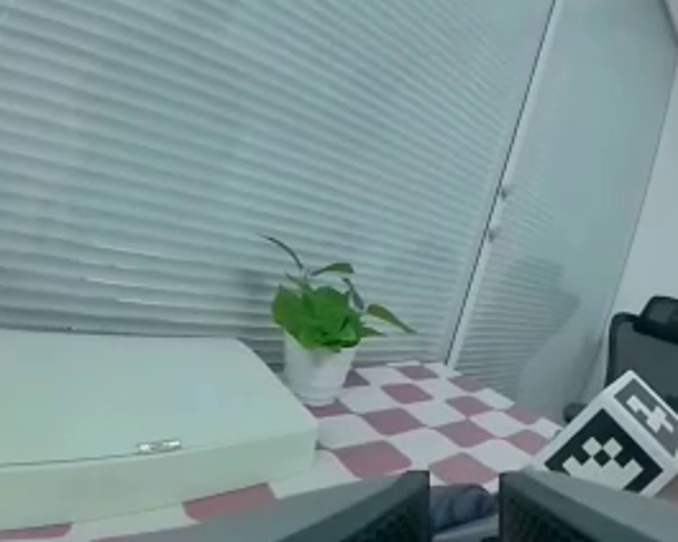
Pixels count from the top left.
The estimated depth of pixel (208, 256) from the camera is 581 millimetres.
The distance of pixel (118, 264) from pixel (418, 90) is about 559 millimetres.
In camera coordinates, pixel (226, 1) has a depth of 492 millimetres.
The distance from pixel (226, 1) to pixel (211, 190) is 260 millimetres.
The distance between the camera and pixel (579, 418) comes out to 182 millimetres.
From where the picture was taken, pixel (118, 264) is about 523 millimetres away.
